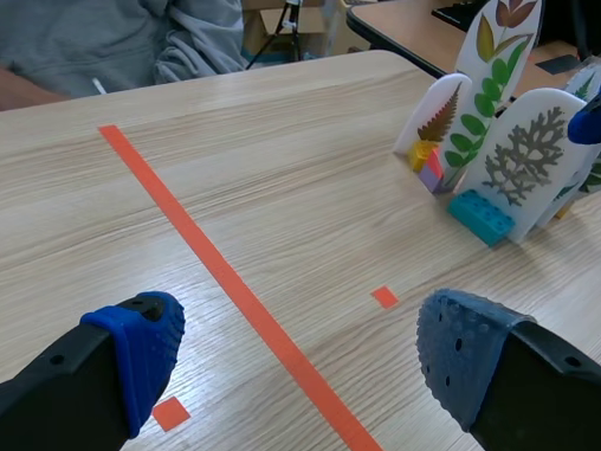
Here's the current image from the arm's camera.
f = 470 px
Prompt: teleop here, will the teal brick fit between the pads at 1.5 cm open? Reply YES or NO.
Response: NO

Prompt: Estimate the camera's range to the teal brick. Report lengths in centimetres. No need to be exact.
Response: 50

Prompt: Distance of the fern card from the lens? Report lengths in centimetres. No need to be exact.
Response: 53

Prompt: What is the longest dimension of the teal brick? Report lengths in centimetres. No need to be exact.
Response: 7

